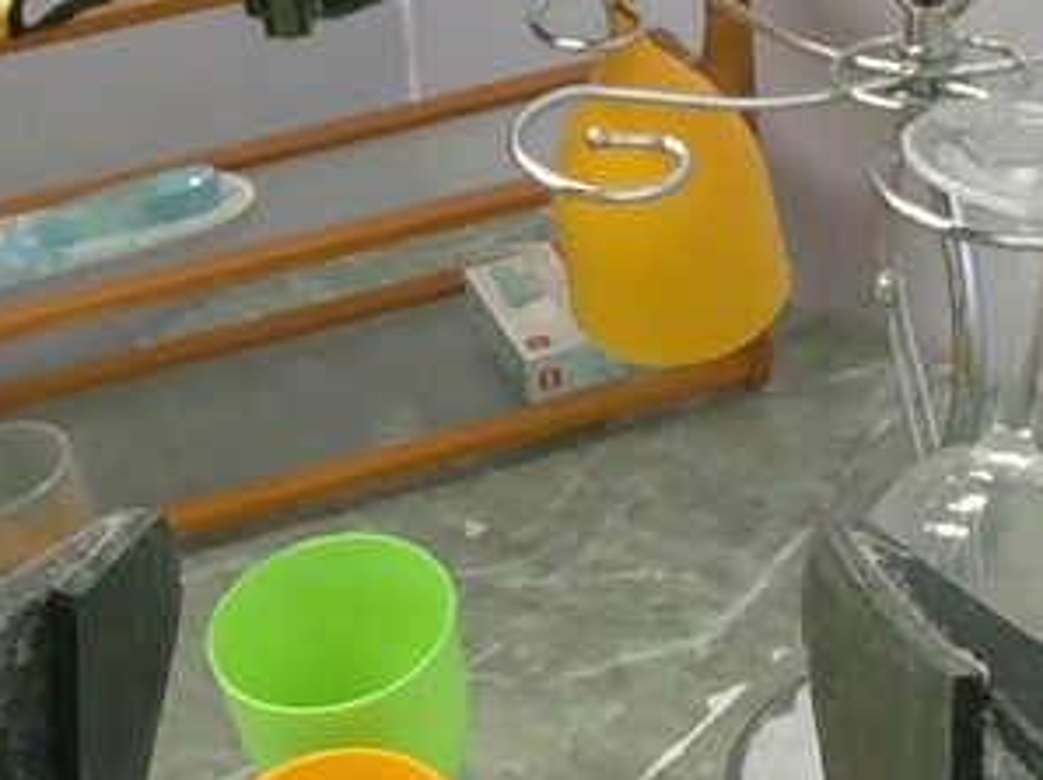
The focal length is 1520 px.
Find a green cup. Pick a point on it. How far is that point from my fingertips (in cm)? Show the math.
Where the fingertips would meet: at (490, 548), depth ≈ 14.9 cm
Green cup: at (330, 641), depth ≈ 54.1 cm
Forward = object depth − fingertip depth = 54.1 − 14.9 = 39.2 cm
Right of the fingertips ≈ -7.2 cm
Down from the fingertips ≈ 8.3 cm
Straight-line distance = √(forward² + right² + down²) = √(39.2² + (-7.2)² + 8.3²) = 40.7 cm
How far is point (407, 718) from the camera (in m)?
0.479
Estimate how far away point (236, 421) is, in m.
0.872
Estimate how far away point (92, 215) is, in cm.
77.0
